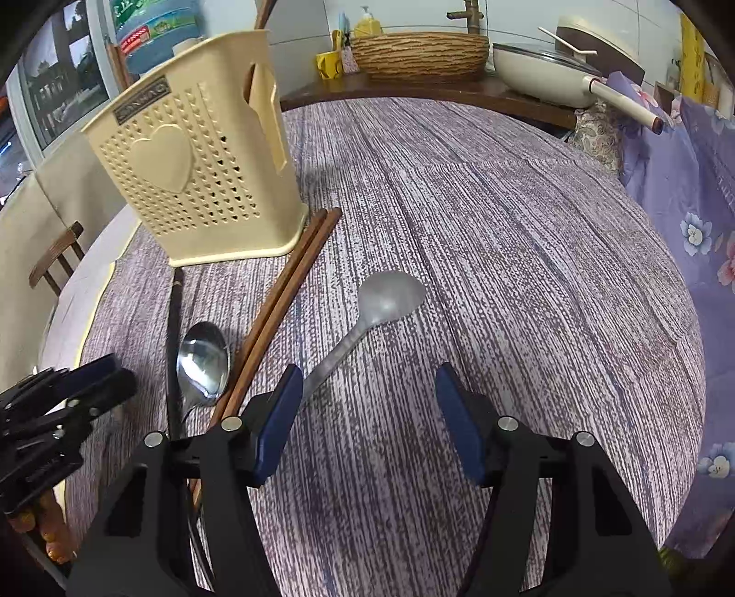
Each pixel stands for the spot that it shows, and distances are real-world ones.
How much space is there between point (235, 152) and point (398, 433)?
0.555 ft

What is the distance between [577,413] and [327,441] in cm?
12.5

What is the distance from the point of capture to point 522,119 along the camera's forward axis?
18.65 inches

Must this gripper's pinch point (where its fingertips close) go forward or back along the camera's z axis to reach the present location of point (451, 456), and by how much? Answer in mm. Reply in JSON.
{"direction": "back", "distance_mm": 22}

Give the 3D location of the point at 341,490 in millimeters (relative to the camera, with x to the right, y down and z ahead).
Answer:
(-12, 85, 103)

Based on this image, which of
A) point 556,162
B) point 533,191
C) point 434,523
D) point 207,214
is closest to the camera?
point 434,523

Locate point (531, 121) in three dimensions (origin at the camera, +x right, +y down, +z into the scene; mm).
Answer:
(367, -396, 468)

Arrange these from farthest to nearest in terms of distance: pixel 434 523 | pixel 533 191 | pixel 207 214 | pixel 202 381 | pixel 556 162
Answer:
pixel 556 162 → pixel 533 191 → pixel 207 214 → pixel 202 381 → pixel 434 523

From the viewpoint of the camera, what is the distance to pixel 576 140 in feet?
1.428

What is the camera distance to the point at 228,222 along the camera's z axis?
17.6cm

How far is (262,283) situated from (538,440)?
0.179 metres

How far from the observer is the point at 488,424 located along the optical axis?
0.075 meters

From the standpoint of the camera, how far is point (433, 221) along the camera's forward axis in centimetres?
20.0

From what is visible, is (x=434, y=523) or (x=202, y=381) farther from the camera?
(x=202, y=381)

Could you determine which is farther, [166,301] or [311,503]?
[166,301]

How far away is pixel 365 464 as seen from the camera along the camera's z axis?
0.110m

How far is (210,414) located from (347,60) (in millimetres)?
1057

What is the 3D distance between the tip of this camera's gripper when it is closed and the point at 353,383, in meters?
0.012

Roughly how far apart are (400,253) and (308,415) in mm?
115

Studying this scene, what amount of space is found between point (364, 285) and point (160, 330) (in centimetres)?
15.7

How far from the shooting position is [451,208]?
208 mm

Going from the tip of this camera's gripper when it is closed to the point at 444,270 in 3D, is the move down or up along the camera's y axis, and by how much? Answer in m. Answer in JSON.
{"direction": "up", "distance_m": 0.053}

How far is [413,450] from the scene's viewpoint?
112 millimetres

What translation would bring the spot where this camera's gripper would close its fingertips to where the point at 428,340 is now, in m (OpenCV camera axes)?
(0.030, -0.013, 0.015)

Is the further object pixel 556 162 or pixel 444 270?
pixel 556 162

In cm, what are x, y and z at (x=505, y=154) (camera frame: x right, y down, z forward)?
(15.5, -16.1, 26.5)

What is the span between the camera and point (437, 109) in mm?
380
